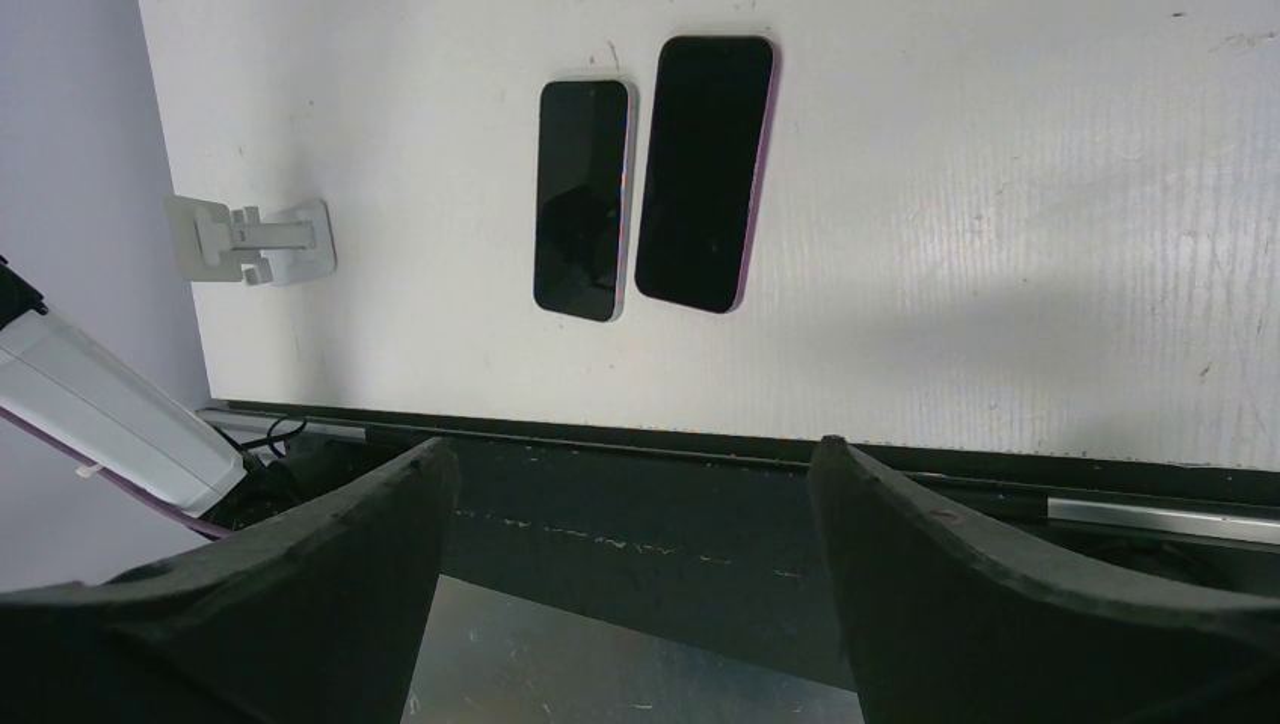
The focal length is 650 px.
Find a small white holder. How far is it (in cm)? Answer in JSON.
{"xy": [233, 248], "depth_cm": 51.1}
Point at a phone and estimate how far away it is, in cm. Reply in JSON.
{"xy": [713, 91], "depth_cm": 35.2}
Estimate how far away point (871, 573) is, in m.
0.110
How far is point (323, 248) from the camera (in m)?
0.574
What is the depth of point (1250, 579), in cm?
26.6
